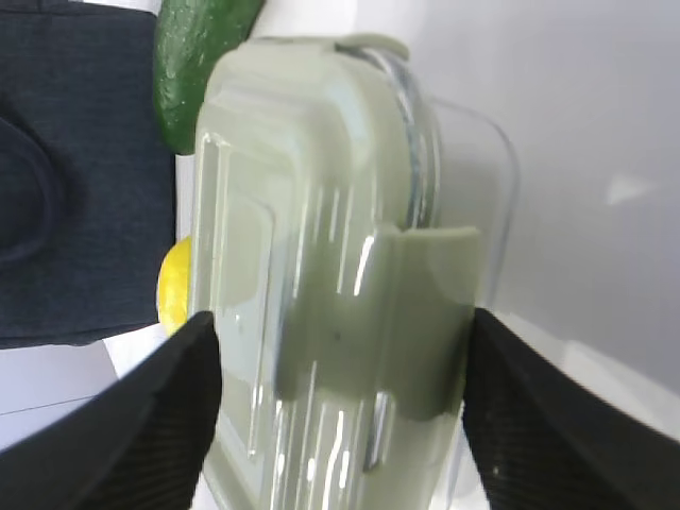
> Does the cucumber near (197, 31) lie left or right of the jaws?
Left, that's it.
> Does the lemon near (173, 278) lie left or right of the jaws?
Left, that's it.
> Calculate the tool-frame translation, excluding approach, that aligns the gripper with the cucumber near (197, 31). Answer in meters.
It's 0.065 meters left and 0.058 meters up.
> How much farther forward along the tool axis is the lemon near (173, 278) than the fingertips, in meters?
That'd be 0.126 meters.
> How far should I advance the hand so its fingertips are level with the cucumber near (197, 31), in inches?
Estimated 7.0 inches.
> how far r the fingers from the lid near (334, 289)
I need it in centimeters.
Approximately 2.6 centimeters.
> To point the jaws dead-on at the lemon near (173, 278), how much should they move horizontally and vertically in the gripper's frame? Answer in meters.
It's 0.078 meters left and 0.051 meters down.
